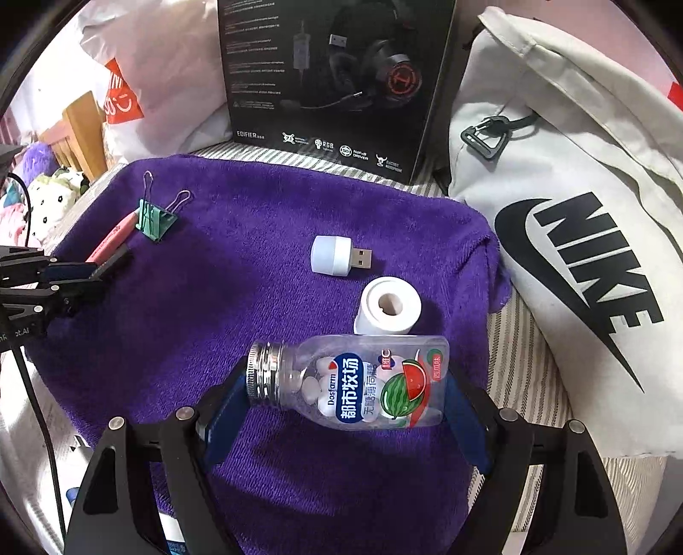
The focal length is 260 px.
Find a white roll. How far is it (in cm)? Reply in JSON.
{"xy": [389, 309], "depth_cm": 12.4}
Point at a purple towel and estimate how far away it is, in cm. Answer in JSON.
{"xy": [229, 278], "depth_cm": 15.4}
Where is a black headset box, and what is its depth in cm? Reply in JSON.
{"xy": [340, 81], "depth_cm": 16.3}
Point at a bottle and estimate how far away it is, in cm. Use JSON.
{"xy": [345, 382], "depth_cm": 9.2}
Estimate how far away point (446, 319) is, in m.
0.14
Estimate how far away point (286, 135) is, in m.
0.23
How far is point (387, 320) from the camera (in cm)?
11.5
